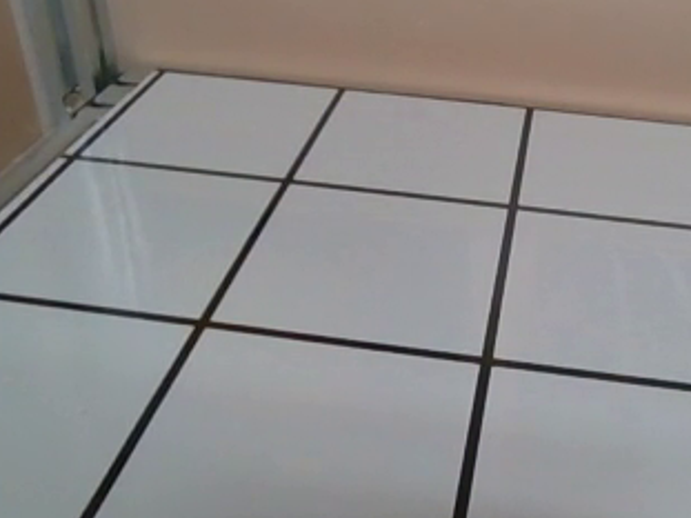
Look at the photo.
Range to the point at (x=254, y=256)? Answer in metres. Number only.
0.349
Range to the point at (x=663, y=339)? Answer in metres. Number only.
0.299
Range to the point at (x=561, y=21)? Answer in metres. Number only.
0.459
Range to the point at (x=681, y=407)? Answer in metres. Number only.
0.271
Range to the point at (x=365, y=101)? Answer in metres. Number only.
0.461
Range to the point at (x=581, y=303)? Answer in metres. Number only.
0.318
